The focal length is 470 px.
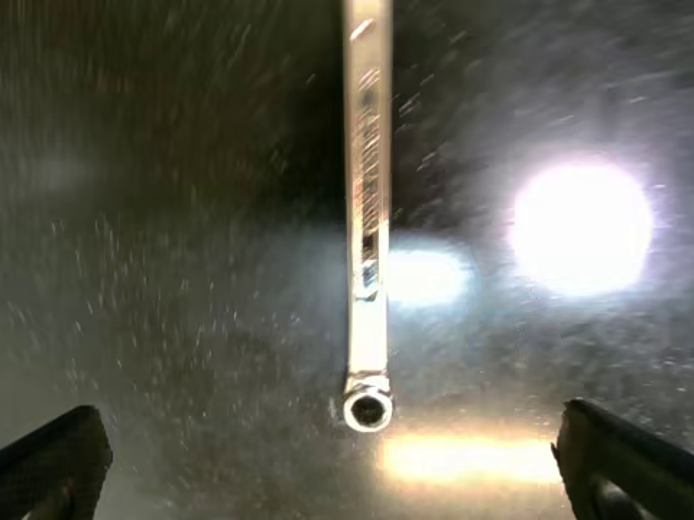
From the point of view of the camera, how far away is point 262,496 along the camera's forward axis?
7.74 inches

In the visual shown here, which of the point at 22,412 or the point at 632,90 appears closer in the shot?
the point at 632,90

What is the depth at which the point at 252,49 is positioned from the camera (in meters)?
0.137

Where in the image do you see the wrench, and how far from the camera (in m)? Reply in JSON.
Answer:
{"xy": [365, 217], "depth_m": 0.152}

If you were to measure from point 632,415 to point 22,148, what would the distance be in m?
0.233

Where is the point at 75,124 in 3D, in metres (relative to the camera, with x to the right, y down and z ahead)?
(-0.088, -0.044, 0.147)

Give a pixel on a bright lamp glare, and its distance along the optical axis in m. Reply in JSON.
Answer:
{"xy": [579, 228], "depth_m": 0.152}

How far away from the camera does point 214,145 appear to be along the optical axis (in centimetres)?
14.7

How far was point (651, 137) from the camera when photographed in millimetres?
141

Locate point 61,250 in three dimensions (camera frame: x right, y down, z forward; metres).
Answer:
(-0.103, -0.003, 0.162)

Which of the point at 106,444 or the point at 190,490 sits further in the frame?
the point at 190,490

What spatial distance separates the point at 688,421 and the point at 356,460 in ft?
0.399

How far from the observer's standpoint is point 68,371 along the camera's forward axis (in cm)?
18.1

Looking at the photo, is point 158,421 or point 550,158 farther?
point 158,421

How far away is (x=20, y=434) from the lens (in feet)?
0.634

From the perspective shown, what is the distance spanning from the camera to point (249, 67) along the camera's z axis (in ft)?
0.455

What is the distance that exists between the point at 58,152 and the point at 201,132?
5.1 cm

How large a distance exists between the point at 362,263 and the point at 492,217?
44mm

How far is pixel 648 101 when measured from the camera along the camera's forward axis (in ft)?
0.453
